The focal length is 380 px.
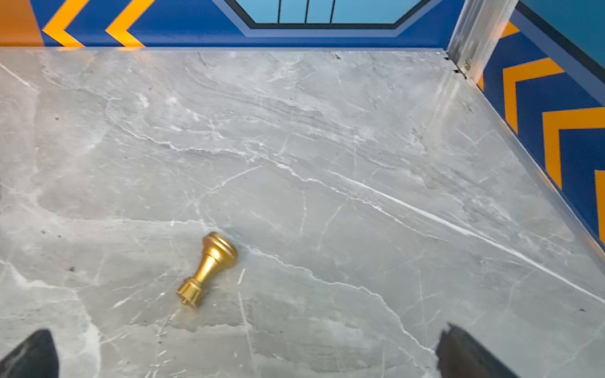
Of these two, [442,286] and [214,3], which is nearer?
[442,286]

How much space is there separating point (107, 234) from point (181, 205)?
2.45 inches

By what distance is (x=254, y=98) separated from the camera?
0.42 meters

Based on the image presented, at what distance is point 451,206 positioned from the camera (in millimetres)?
362

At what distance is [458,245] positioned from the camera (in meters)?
0.34

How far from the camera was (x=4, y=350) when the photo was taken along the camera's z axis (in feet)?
0.78

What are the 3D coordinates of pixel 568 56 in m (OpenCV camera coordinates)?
(0.276, -0.135, 0.431)

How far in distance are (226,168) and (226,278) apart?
10.2 centimetres

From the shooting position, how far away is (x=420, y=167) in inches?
15.26

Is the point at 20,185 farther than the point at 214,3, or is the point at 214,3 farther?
the point at 214,3

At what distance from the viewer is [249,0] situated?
18.60 inches

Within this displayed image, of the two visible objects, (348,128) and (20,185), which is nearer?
(20,185)

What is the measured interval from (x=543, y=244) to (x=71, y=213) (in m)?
0.39

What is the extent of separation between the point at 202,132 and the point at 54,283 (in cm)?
17.9

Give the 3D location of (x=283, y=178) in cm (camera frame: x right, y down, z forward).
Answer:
(-1.9, -1.1, 35.5)

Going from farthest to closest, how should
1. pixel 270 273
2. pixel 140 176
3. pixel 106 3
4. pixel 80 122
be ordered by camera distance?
pixel 106 3
pixel 80 122
pixel 140 176
pixel 270 273

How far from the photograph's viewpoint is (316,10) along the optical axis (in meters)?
0.50

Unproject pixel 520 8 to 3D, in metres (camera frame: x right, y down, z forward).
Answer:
(0.262, -0.208, 0.483)

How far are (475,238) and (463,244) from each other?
0.044ft

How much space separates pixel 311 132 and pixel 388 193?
0.10 meters

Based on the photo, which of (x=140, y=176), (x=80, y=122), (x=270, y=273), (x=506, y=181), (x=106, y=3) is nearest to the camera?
(x=270, y=273)

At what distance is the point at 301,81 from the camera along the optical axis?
0.45m

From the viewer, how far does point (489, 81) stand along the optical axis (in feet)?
1.82
